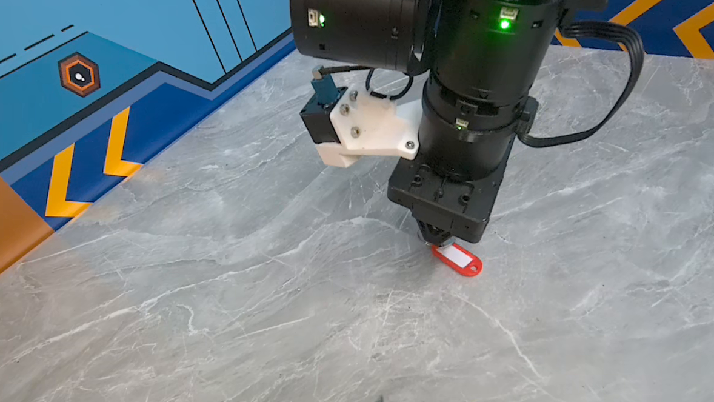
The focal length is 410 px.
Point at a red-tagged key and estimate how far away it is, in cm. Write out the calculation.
Pixel: (465, 264)
Opposite edges: (440, 246), (479, 272)
Size in pixels = √((479 − 440)² + (272 − 246)²) = 47 px
Actual size ≈ 3.8 cm
Depth = focal length × actual size ÷ size in pixels = 410 × 3.8 ÷ 47 = 33.1 cm
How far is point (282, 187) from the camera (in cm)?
46.2
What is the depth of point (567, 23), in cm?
19.1
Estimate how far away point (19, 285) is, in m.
0.436
